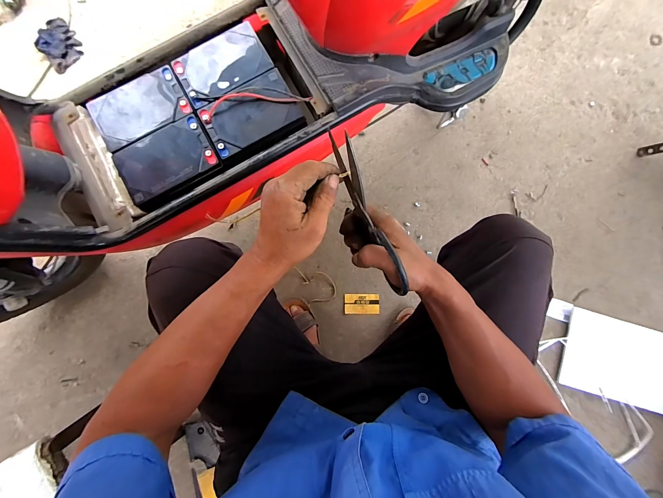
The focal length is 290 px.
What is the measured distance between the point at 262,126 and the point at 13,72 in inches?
33.17

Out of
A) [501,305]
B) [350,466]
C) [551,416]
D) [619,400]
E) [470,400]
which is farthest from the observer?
[619,400]

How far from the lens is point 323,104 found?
452 mm

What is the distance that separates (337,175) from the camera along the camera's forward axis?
1.032ft

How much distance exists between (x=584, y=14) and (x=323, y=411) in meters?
1.283

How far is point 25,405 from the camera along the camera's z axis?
67.3 cm

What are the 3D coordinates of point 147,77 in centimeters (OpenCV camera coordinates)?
(-29.8, -27.8, 46.5)

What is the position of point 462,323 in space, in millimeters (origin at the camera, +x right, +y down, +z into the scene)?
(159, 90, 347)

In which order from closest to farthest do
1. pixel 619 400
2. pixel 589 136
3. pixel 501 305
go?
pixel 501 305 → pixel 619 400 → pixel 589 136

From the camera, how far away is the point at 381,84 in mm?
454

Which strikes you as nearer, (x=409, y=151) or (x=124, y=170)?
(x=124, y=170)

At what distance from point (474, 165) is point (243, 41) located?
646 mm

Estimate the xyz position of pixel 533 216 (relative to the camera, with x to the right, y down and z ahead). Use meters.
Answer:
(0.540, -0.087, 0.768)

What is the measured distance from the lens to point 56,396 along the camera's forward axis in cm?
67.3

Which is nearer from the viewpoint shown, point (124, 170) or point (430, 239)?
point (124, 170)

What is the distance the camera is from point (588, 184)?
2.577ft

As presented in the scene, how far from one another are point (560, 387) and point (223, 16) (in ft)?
3.362

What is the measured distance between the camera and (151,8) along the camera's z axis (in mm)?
838

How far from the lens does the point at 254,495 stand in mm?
263

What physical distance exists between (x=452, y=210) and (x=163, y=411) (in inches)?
29.66

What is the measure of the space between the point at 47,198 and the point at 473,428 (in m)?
0.677

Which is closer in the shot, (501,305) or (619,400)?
(501,305)

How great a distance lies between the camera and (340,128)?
1.734 feet
